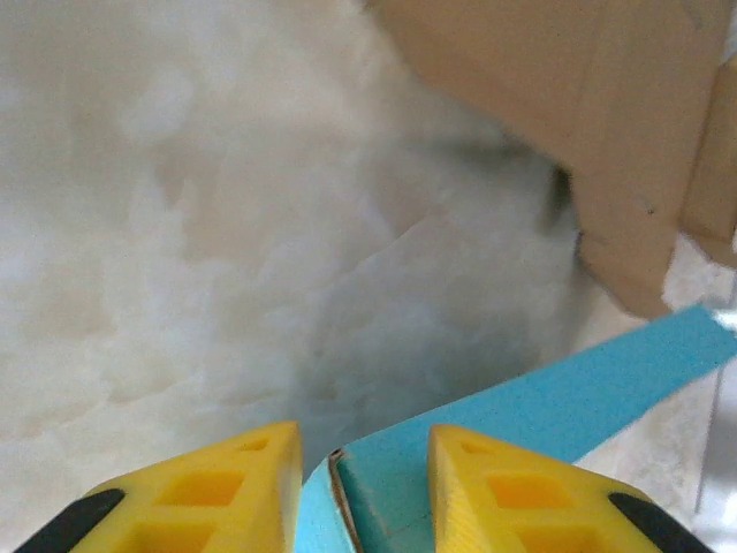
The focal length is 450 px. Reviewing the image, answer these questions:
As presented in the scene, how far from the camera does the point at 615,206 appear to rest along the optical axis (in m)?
0.310

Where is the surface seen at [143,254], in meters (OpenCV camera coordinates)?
(-0.068, -0.008, 0.141)

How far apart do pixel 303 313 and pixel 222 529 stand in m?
0.125

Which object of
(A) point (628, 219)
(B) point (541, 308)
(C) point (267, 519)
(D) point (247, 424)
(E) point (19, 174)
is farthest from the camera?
(A) point (628, 219)

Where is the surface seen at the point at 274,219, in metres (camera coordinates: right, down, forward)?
(-0.031, -0.022, 0.165)

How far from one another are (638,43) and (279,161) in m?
0.272

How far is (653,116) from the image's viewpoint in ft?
1.057

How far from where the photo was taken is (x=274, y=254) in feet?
0.549

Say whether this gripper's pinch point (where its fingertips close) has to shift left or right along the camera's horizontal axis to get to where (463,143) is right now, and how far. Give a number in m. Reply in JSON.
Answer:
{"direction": "right", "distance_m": 0.048}

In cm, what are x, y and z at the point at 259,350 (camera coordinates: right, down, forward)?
(-3.8, 2.6, 17.0)

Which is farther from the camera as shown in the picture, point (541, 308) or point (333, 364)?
point (541, 308)

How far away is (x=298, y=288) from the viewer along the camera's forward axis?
176 mm

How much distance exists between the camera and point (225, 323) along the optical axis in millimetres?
160

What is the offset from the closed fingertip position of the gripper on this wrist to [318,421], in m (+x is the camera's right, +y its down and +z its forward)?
(-0.019, 0.025, 0.098)

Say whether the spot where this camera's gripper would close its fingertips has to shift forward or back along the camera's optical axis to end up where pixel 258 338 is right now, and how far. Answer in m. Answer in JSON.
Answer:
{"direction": "forward", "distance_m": 0.075}

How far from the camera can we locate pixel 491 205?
9.26 inches

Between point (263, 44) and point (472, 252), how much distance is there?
138 millimetres

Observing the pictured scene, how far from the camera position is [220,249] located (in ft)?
0.509

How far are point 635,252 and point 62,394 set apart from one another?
0.363 meters

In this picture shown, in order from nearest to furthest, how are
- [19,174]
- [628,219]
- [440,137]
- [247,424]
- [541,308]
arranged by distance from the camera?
[19,174], [247,424], [440,137], [541,308], [628,219]

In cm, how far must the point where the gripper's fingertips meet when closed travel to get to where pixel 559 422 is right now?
6.6

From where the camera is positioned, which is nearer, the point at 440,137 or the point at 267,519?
the point at 267,519

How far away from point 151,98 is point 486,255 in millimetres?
171

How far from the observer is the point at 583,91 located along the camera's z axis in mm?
261

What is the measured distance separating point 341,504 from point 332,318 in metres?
0.101

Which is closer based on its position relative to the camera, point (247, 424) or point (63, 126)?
point (63, 126)

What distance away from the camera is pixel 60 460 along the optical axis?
0.447 ft
